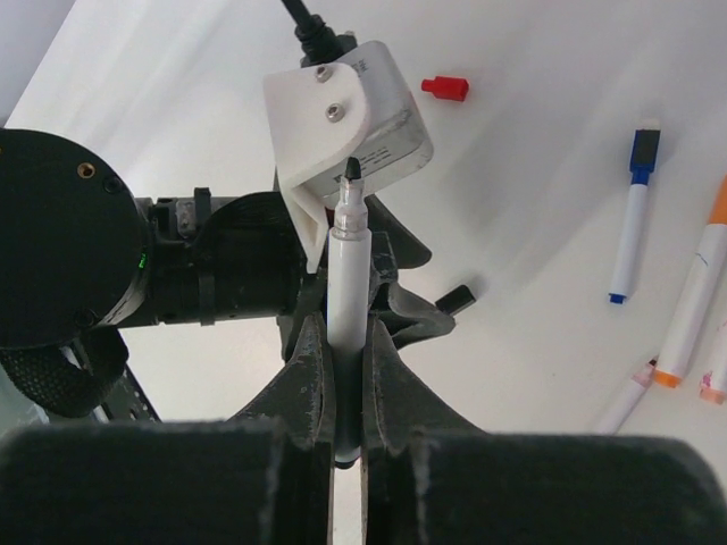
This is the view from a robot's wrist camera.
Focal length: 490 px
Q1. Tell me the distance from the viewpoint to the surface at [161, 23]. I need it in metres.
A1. around 0.554 m

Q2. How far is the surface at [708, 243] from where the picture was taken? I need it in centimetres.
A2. around 26.6 cm

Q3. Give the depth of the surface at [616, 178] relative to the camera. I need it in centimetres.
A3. around 30.1 cm

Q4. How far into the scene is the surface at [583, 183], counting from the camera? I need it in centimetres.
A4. around 30.9 cm

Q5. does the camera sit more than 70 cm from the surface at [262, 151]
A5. nope

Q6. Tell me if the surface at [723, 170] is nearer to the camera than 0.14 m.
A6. nope

